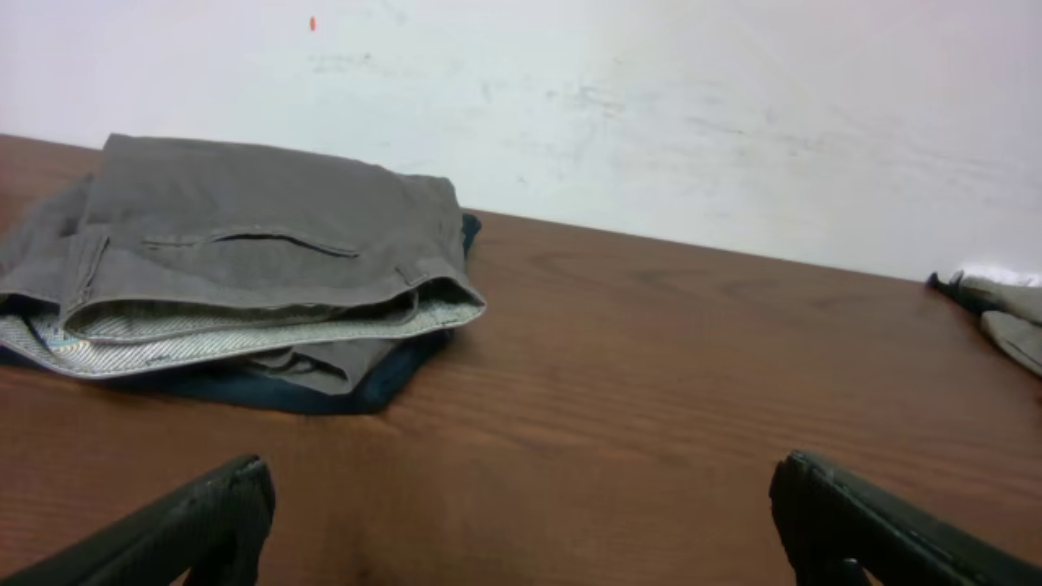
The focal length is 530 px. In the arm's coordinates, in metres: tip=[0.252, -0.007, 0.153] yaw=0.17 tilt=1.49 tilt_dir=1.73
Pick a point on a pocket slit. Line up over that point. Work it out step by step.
Pocket slit: pixel (258, 233)
Going straight down, the gripper lands: below the image
Offset right in the image ≈ -0.156 m
Offset up in the image ≈ 0.244 m
Image right, in the arm's axes = (cos(yaw), sin(yaw)) = (cos(0.17), sin(0.17)) = (0.986, 0.169)
Image up, in the arm's axes = (-sin(yaw), cos(yaw)) = (-0.169, 0.986)
Move = offset right · image right + offset up · image up = -0.156 · (0.986, 0.169) + 0.244 · (-0.169, 0.986) = (-0.195, 0.214) m
Goal = tip + move = (0.252, -0.007) + (-0.195, 0.214) = (0.057, 0.207) m
Distance to move = √((-0.195)² + 0.214²) = 0.290 m
Lined up to begin with (within 0.02 m)? 0.290 ≥ 0.02, so no
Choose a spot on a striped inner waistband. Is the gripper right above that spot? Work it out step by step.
Striped inner waistband: pixel (245, 323)
Going straight down, the gripper lands: below the image
Offset right in the image ≈ -0.125 m
Offset up in the image ≈ 0.156 m
Image right, in the arm's axes = (cos(yaw), sin(yaw)) = (cos(0.17), sin(0.17)) = (0.986, 0.169)
Image up, in the arm's axes = (-sin(yaw), cos(yaw)) = (-0.169, 0.986)
Move = offset right · image right + offset up · image up = -0.125 · (0.986, 0.169) + 0.156 · (-0.169, 0.986) = (-0.150, 0.133) m
Goal = tip + move = (0.252, -0.007) + (-0.150, 0.133) = (0.102, 0.126) m
Distance to move = √((-0.150)² + 0.133²) = 0.200 m
Lined up (within 0.02 m)? 0.200 ≥ 0.02, so no
